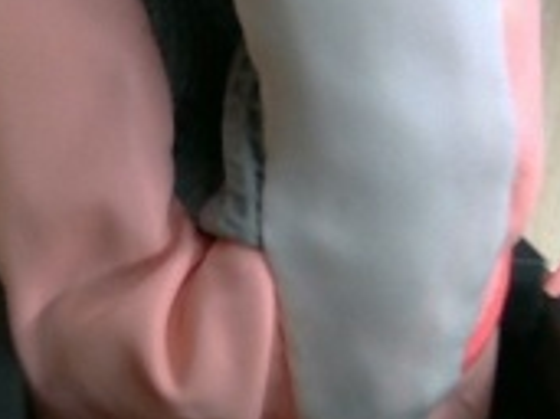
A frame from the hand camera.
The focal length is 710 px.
[INFO] depth at the glove at pixel x=273, y=90: 61 mm
[INFO] point x=489, y=175 distance from viewpoint: 65 mm
[INFO] point x=116, y=364 distance from lens: 65 mm
[INFO] range the glove at pixel x=273, y=90 to point x=129, y=63: 13 mm
[INFO] camera depth of point x=129, y=63: 63 mm
[INFO] point x=388, y=207 observed depth: 63 mm
[INFO] depth margin point x=528, y=358 over point x=316, y=126: 21 mm
